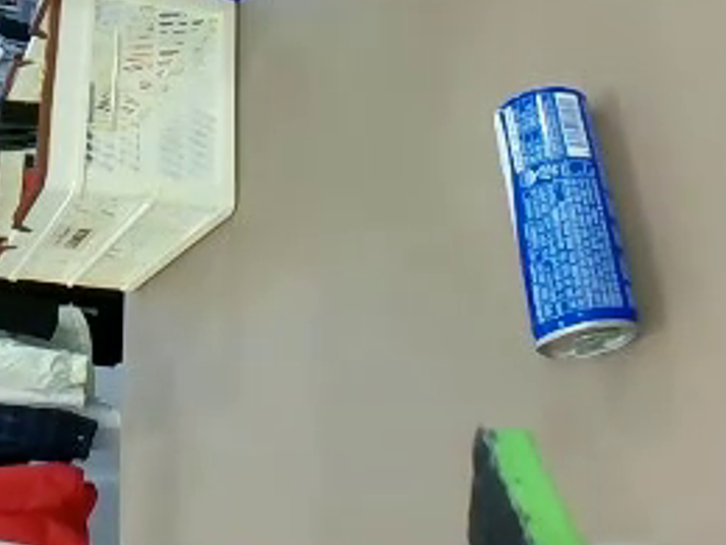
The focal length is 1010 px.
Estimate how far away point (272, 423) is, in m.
0.859
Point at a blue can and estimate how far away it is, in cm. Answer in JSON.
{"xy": [568, 227], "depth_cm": 46.9}
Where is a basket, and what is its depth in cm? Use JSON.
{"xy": [127, 65], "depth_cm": 102.6}
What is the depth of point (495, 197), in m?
0.603
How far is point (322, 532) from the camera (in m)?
0.746
